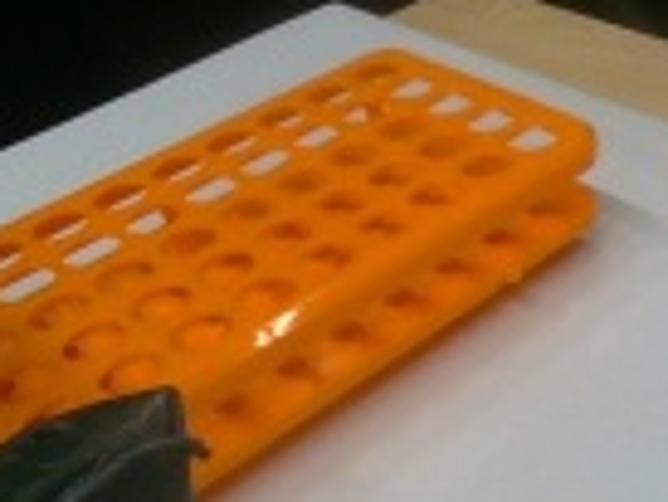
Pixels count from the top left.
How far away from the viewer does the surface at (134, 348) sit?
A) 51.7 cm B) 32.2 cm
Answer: B)
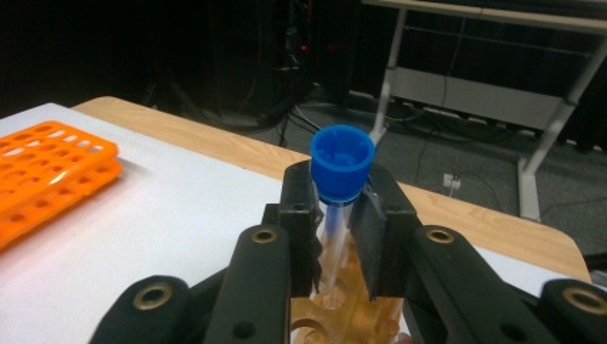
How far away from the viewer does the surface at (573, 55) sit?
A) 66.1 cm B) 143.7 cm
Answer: B)
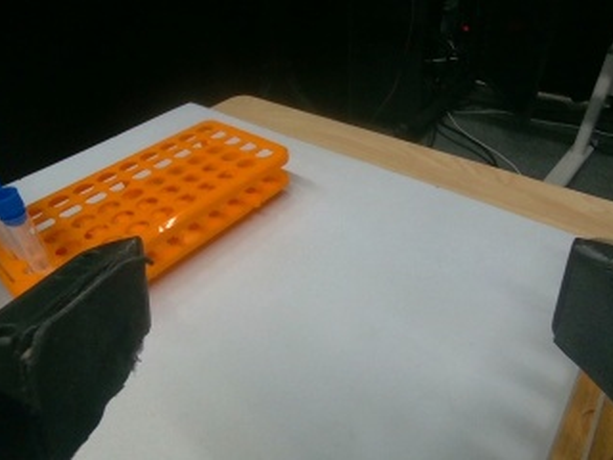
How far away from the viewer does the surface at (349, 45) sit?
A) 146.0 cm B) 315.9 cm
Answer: A)
